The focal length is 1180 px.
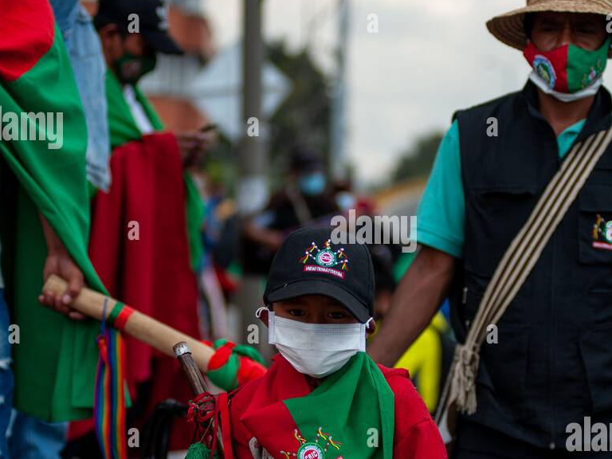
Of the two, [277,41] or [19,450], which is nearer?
[19,450]

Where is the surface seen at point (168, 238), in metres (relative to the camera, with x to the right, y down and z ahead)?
(-0.59, 0.04, 5.18)

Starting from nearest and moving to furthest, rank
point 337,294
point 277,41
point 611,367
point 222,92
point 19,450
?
point 337,294 < point 611,367 < point 19,450 < point 222,92 < point 277,41

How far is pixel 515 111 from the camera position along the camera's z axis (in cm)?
380

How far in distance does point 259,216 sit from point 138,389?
12.8 feet

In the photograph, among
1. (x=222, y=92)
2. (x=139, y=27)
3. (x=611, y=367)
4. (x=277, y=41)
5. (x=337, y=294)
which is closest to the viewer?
(x=337, y=294)

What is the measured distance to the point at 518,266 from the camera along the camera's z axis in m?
3.58

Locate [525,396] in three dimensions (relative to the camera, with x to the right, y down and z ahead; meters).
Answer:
(0.67, 0.51, 3.55)

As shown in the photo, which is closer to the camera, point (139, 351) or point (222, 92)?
point (139, 351)

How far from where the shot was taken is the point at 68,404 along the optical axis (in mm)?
3905

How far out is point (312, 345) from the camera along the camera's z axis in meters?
2.93

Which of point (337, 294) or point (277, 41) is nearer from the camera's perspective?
point (337, 294)

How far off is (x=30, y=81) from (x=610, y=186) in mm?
1802

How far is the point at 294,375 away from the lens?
303 cm

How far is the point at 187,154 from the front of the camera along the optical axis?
5255 millimetres

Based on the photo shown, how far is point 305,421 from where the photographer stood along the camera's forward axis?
9.53 ft

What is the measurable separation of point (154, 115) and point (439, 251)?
7.34 feet

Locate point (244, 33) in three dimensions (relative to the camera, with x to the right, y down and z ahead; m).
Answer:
(-0.48, -1.53, 9.34)

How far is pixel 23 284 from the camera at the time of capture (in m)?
3.96

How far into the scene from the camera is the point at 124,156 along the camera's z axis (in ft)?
16.5

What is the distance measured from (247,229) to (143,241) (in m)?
4.04

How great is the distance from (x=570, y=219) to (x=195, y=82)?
9.44 m

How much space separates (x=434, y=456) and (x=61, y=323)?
60.4 inches
